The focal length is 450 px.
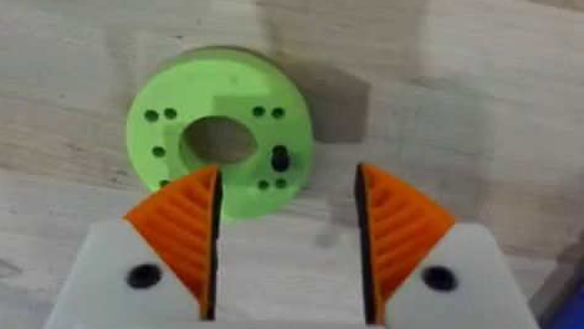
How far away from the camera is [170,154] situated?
21.3 cm

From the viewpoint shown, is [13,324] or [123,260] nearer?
[123,260]

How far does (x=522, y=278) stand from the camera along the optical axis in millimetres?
282

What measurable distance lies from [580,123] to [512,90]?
0.04 meters

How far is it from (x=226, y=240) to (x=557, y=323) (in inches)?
8.10

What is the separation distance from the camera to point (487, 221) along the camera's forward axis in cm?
25.8

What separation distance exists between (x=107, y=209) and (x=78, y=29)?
0.338 feet

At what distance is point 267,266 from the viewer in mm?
279

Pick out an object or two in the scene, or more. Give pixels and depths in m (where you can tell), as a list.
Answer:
- black screw (280,160): 0.211 m
- lime-green ring (220,135)

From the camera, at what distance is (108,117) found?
22.5cm

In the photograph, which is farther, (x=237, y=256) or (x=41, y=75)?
(x=237, y=256)

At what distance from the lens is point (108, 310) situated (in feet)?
0.41

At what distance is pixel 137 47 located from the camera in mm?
205

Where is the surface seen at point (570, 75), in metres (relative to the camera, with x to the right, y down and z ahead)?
(0.129, -0.041, 0.212)

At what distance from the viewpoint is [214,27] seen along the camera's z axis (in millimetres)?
200

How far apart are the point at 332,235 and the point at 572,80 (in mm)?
143

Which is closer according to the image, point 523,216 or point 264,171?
point 264,171

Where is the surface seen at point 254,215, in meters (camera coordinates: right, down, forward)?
(-0.019, 0.026, 0.233)
